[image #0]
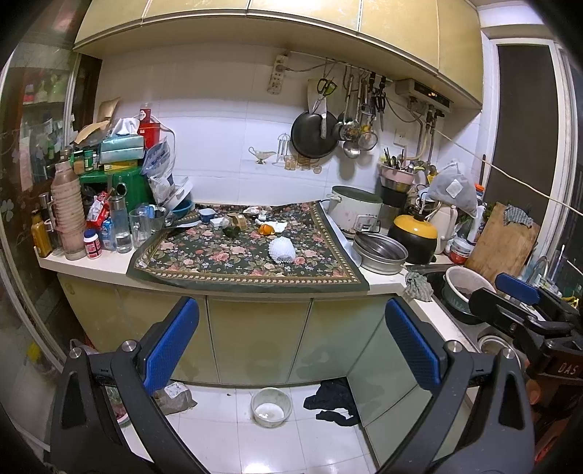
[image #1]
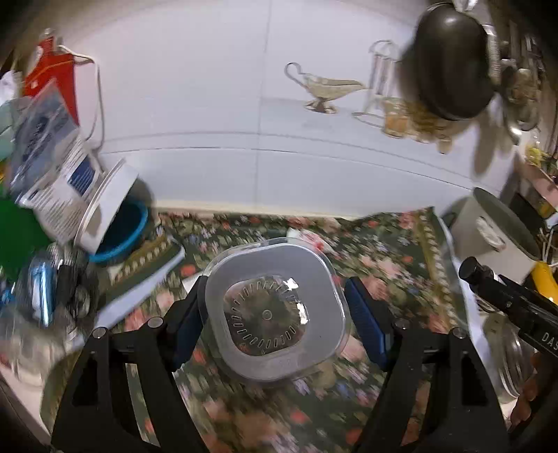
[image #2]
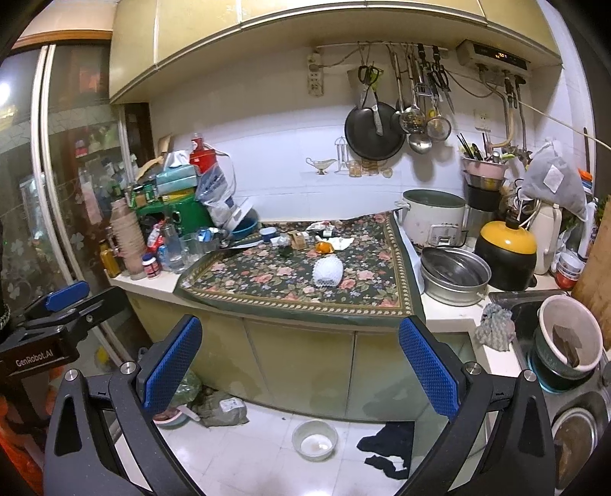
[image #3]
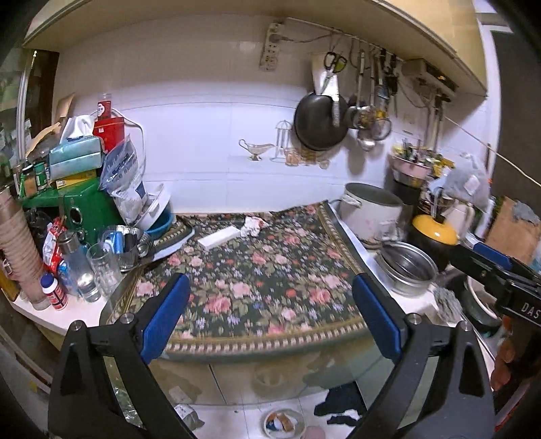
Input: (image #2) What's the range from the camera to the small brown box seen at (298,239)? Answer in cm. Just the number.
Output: 89
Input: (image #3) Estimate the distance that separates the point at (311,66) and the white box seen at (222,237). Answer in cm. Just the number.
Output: 70
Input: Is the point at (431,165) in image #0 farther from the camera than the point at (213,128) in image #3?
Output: Yes.
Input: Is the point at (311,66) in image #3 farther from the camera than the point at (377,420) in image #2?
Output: No.
